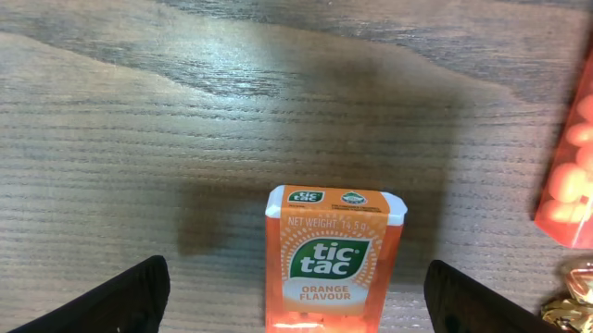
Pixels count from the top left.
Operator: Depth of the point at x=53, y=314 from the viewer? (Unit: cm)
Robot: 6.4 cm
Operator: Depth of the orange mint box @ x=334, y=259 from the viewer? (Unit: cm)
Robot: 8.9 cm
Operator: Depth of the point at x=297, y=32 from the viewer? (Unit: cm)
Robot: 8.4 cm
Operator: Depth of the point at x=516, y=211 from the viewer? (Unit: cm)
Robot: 9.7 cm
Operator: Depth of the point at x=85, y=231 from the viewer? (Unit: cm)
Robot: 10.8 cm
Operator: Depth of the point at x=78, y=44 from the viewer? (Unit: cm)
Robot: 8.8 cm
